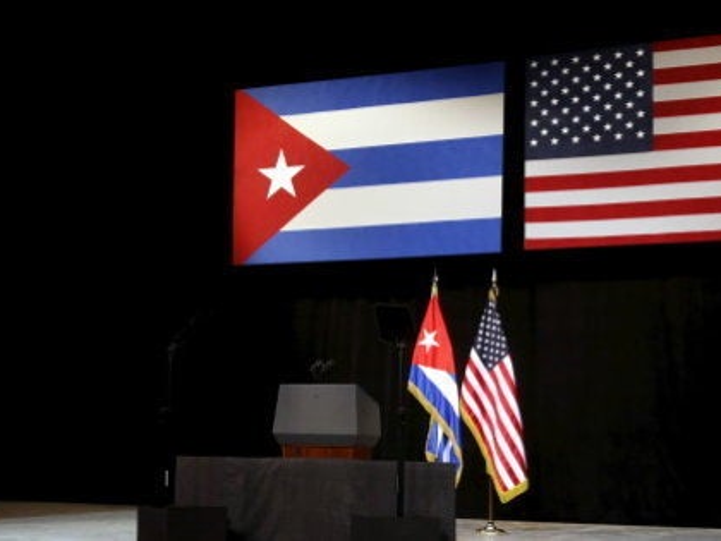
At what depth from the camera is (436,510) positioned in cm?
568

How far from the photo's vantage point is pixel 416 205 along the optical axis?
9433 millimetres

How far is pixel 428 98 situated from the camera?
31.4ft

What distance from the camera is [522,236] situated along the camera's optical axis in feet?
30.0

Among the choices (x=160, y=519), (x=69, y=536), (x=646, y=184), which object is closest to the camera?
(x=160, y=519)

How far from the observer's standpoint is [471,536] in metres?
7.87

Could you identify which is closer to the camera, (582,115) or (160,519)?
(160,519)

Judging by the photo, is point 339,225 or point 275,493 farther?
point 339,225

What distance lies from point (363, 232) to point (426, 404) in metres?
1.82

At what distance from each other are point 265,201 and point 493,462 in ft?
10.4

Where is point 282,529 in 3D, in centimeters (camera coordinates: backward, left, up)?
(-617, 41, -137)

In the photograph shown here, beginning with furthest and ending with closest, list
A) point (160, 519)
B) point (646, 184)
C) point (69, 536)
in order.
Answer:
point (646, 184), point (69, 536), point (160, 519)

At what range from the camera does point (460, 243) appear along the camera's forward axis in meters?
9.22

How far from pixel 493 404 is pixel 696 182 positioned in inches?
86.7

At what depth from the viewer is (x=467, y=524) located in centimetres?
890

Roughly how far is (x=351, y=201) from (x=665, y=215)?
8.39ft

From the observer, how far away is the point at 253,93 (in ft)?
33.8

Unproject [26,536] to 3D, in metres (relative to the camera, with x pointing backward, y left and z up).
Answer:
(-7.32, 2.10, -1.67)

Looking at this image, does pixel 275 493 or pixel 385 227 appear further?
pixel 385 227

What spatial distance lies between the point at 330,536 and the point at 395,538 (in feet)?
2.02

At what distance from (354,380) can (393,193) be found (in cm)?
167

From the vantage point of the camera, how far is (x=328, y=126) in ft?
32.5

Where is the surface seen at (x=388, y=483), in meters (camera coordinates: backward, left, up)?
(-5.85, -0.14, -1.07)
